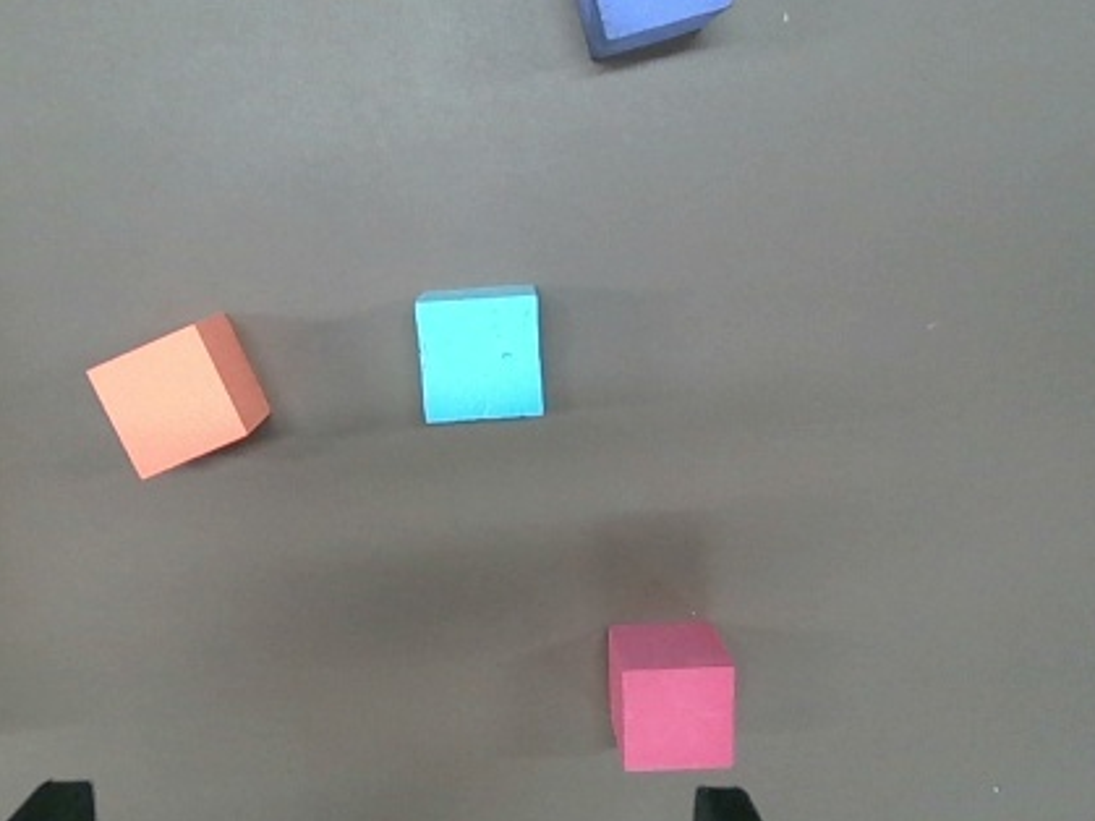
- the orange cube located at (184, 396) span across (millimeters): 74
